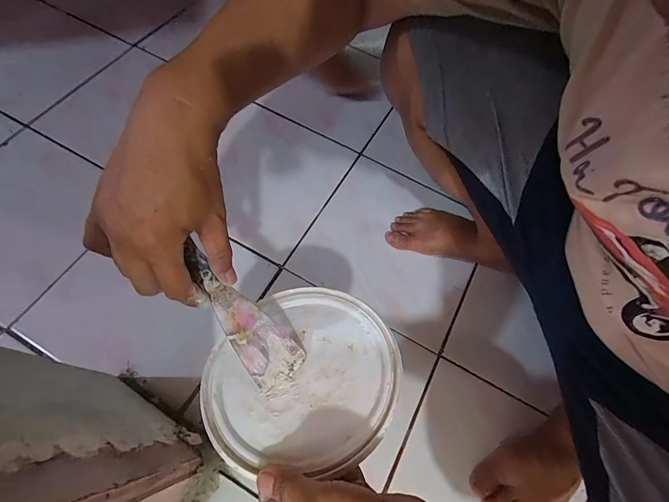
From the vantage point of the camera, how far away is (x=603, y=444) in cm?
30.5

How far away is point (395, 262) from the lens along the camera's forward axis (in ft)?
2.10

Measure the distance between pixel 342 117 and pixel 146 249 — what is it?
665mm

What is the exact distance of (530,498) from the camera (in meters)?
0.48

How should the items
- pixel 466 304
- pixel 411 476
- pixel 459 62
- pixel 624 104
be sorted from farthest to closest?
1. pixel 466 304
2. pixel 411 476
3. pixel 459 62
4. pixel 624 104

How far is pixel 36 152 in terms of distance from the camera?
0.70 meters

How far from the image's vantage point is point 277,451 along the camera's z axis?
28.2cm

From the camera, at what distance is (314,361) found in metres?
0.33

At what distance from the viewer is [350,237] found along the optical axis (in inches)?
25.96

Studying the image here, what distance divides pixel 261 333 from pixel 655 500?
1.055 feet

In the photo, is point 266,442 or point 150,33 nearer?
point 266,442

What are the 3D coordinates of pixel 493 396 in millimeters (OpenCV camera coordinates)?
(251, 229, 551)

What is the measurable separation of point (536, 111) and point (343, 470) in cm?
34.6

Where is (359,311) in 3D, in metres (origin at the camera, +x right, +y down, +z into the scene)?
(0.026, 0.062, 0.358)

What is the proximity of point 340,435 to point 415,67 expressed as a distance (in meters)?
0.33

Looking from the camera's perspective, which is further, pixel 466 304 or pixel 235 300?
pixel 466 304

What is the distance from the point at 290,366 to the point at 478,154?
276 mm

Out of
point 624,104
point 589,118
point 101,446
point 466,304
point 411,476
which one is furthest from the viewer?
point 466,304

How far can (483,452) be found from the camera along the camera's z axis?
520mm

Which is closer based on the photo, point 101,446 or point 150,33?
point 101,446

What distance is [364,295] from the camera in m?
0.61

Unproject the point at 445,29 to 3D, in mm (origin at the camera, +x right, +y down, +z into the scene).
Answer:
(92, -184, 290)

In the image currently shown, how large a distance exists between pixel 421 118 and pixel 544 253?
194 mm
